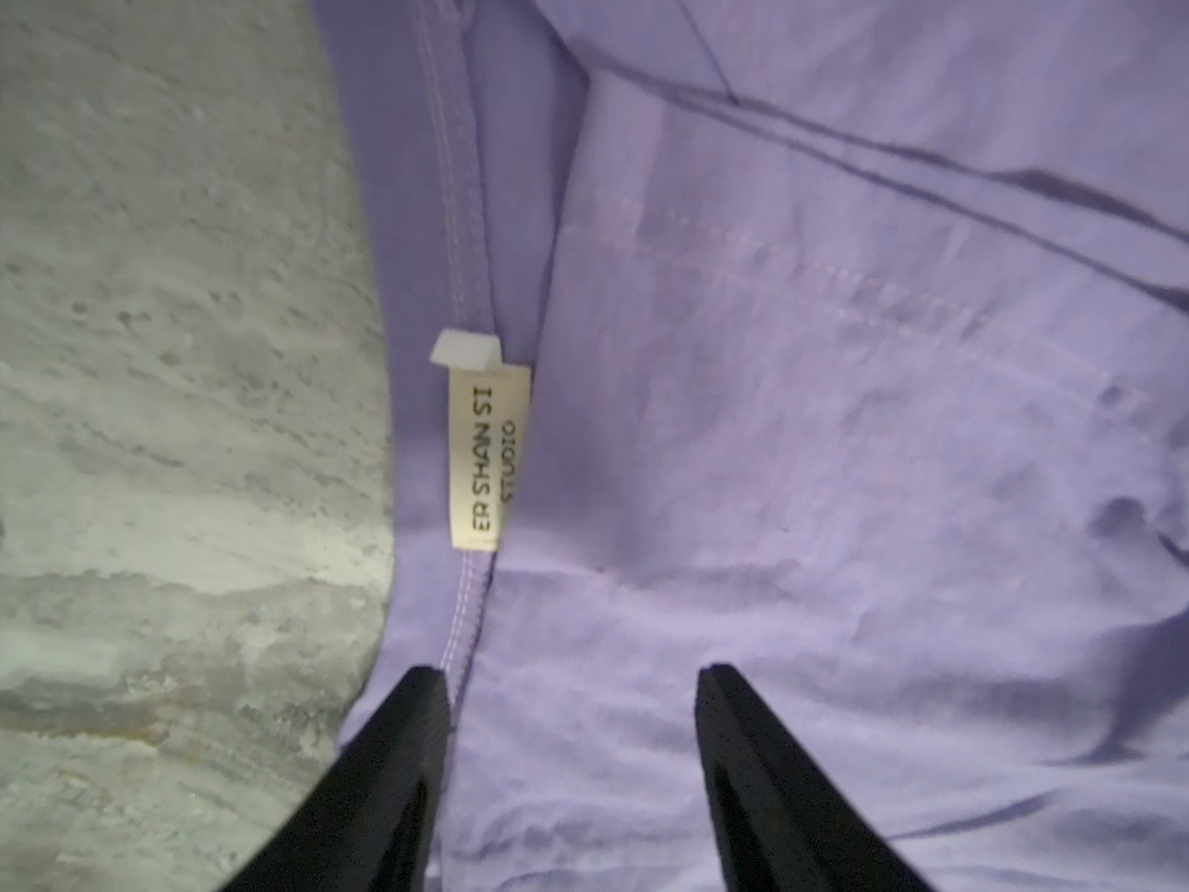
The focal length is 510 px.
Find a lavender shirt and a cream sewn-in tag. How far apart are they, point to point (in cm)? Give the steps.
Lavender shirt: at (883, 253), depth ≈ 8.7 cm
Cream sewn-in tag: at (485, 394), depth ≈ 10.4 cm
Difference across the image ≈ 7.5 cm
Depth difference = 10.4 - 8.7 = 1.7 cm
Distance = sqrt(difference across the image^2 + depth difference^2) = sqrt(7.5^2 + 1.7^2) = 7.7 cm
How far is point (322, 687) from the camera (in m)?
0.129
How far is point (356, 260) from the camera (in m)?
0.097
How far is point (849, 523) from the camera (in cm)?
10.6
